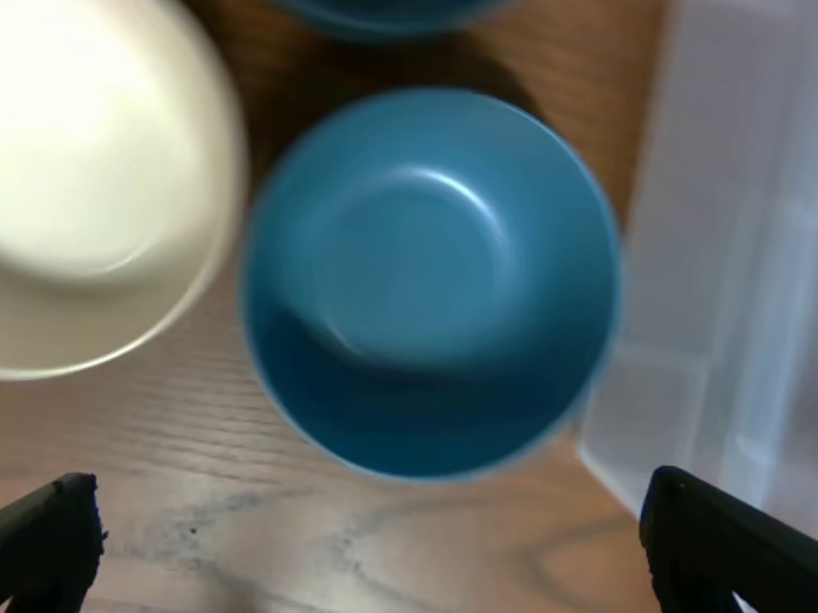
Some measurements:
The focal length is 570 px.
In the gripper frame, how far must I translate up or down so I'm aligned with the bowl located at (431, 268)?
1.9 inches down
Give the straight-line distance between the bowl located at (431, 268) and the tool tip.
8.6 inches
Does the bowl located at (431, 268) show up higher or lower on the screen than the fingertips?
higher
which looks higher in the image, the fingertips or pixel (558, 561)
the fingertips
